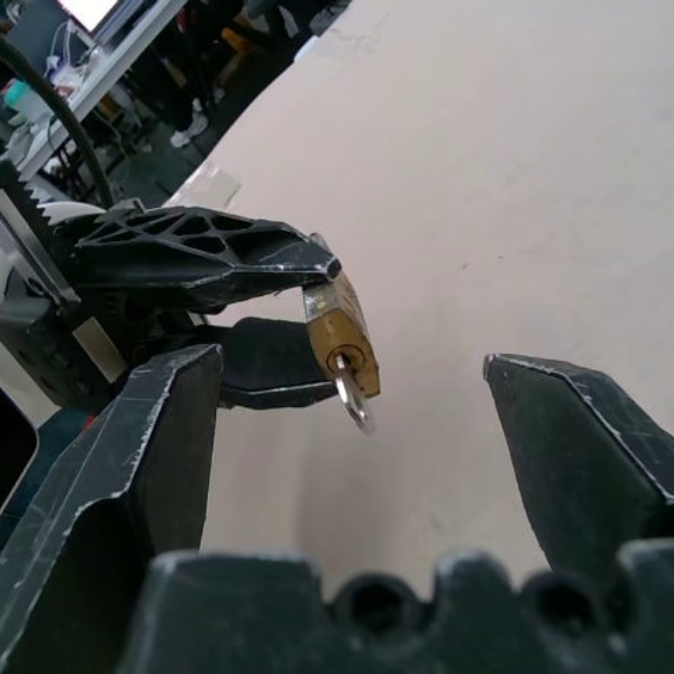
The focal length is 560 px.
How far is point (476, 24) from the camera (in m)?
0.366
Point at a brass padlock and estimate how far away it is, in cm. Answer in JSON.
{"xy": [336, 322], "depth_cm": 10.6}
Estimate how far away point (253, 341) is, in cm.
15.2
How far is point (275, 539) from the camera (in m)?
0.237
